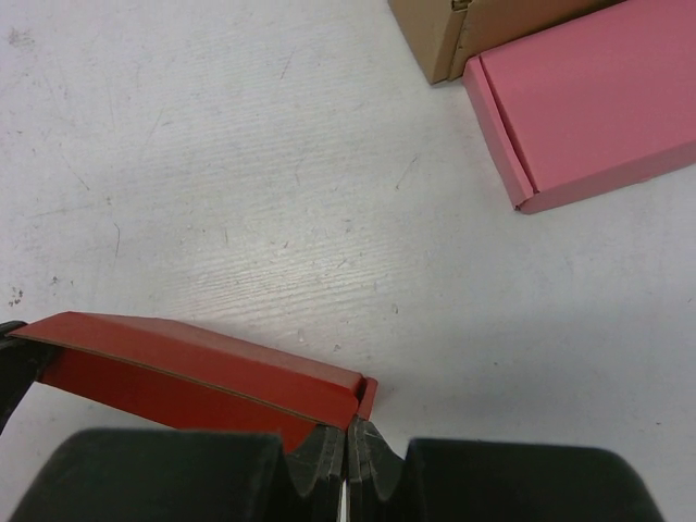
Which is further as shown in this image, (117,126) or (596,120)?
(117,126)

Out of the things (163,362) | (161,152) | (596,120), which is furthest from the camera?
(161,152)

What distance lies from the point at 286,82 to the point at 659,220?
0.690 feet

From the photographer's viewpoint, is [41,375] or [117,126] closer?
[41,375]

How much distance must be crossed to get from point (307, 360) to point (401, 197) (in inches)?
3.83

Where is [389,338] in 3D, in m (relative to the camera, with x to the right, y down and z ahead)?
(0.023, 0.040, 0.219)

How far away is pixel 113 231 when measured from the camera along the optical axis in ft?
0.80

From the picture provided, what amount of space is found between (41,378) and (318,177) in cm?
15.3

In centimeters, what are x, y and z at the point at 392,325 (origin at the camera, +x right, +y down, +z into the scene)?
(2.4, 3.4, 22.0)

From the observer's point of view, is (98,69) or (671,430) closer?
(671,430)

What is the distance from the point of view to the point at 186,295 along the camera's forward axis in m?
0.23

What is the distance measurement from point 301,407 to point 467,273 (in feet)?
0.39

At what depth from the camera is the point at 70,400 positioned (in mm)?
232

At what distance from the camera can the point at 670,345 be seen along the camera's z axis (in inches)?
8.04

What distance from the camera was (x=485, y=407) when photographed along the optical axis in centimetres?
21.0

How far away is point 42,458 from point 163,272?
11.9 centimetres

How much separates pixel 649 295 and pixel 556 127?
0.311ft

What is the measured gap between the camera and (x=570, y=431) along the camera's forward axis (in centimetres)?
20.4

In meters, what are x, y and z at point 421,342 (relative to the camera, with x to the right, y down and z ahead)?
(0.038, 0.042, 0.217)

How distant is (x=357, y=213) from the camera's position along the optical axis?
0.752 feet

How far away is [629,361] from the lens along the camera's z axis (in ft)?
0.67

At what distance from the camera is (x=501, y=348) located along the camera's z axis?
212mm

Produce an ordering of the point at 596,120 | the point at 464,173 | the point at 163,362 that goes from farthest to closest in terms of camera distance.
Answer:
the point at 464,173 > the point at 596,120 > the point at 163,362
